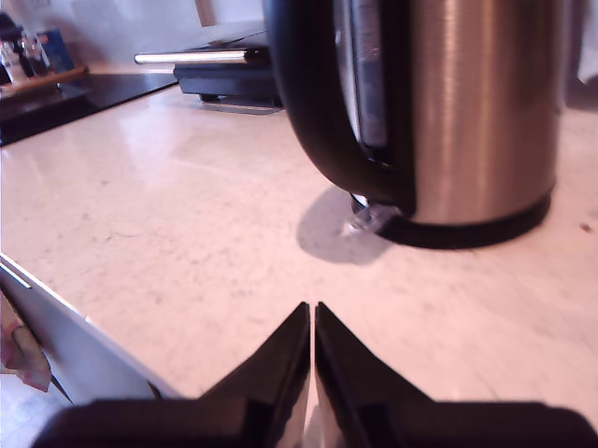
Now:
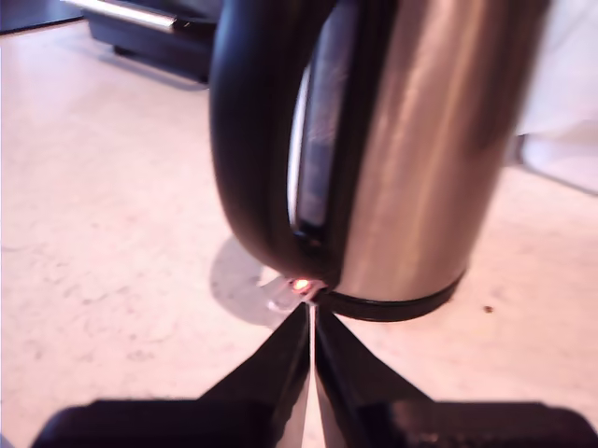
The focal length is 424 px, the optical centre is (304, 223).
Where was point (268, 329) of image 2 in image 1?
[354, 265]
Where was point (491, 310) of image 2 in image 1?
[589, 229]
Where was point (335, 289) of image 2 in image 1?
[412, 218]
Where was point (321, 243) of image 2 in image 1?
[391, 165]
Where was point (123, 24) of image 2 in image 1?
[207, 71]
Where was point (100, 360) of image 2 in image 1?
[208, 299]
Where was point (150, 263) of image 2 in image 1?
[244, 231]
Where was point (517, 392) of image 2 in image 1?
out of view
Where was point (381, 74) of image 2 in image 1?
out of view
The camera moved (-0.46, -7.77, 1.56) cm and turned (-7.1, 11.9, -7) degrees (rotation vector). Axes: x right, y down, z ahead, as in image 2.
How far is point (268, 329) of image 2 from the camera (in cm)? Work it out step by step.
Match in image 1: (354, 265)
Lens distortion: small
With the camera's turn undone = (354, 265) rotated by (7.1, -11.9, 7) degrees = (263, 213)
Shift in y = 213 - 329 = -116 px
Pixels from centre = 213 - 223 = -10 px
Depth = (focal length * move down - pixels from centre * move ahead) / shift = (424 * (-7.77) - (-10) * 1.56) / (-116) = (-3294.48 - (-15.6)) / (-116) = -3278.88 / (-116) = 28.3 cm
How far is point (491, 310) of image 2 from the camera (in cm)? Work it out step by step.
Match in image 1: (589, 229)
Lens distortion: small
With the camera's turn undone = (589, 229) rotated by (7.1, -11.9, 7) degrees = (476, 205)
Shift in y = 205 - 310 = -105 px
Pixels from centre = 205 - 223 = -18 px
Depth = (focal length * move down - pixels from centre * move ahead) / shift = (424 * (-7.77) - (-18) * 1.56) / (-105) = (-3294.48 - (-28.08)) / (-105) = -3266.4 / (-105) = 31.1 cm
